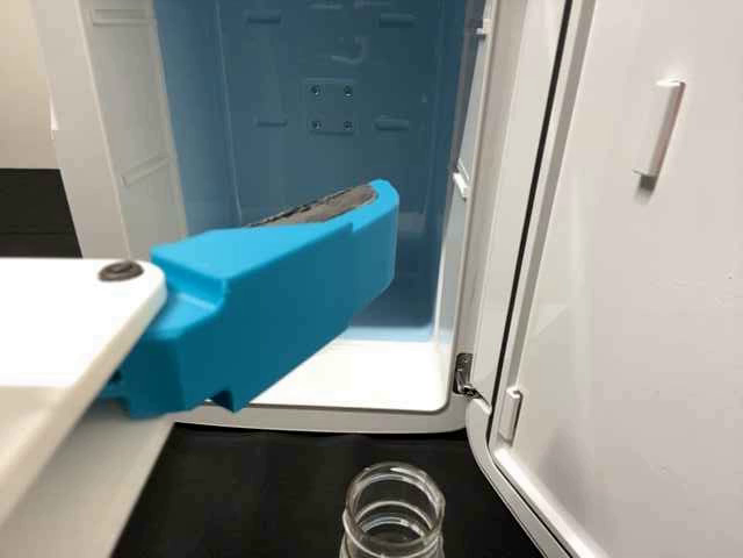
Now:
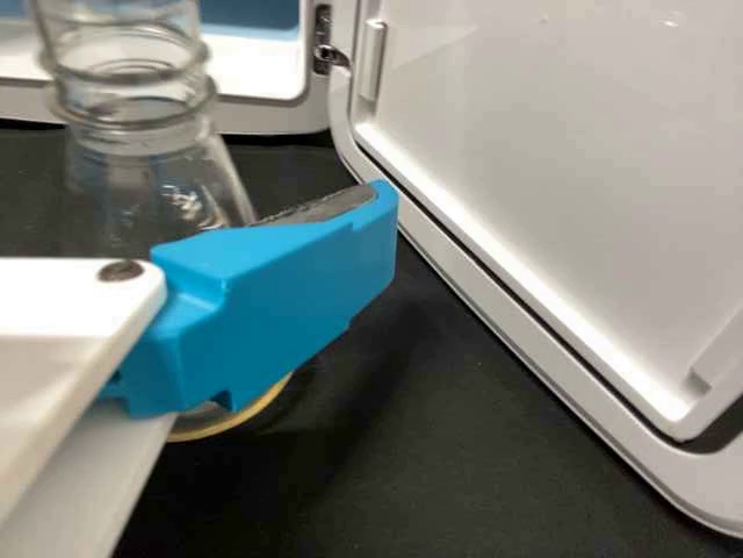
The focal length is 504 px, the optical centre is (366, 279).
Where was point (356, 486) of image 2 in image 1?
out of view
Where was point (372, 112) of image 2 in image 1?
[509, 443]
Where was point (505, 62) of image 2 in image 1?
[631, 477]
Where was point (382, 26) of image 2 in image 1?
[518, 395]
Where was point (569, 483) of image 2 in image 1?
out of view
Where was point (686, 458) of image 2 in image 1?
out of view
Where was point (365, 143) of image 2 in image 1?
[503, 469]
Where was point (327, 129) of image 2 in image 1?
[465, 432]
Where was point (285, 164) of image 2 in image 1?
[431, 465]
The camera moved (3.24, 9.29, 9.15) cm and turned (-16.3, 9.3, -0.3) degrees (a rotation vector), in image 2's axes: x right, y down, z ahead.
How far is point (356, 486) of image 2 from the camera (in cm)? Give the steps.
Match in image 1: out of view, so can't triangulate
Depth by eye ≈ 15.7 cm
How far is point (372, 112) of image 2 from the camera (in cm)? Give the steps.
Match in image 1: (509, 443)
Lens distortion: small
With the camera's turn undone = (509, 443) rotated by (16.3, -9.3, 0.3) degrees = (418, 292)
Shift in y = 292 - 112 = 180 px
Pixels from centre = 292 - 279 = 13 px
Depth = (focal length * move down - pixels from centre * move ahead) / shift = (504 * 9.29 - 13 * 9.15) / 180 = (4682.16 - 118.95) / 180 = 4563.21 / 180 = 25.4 cm
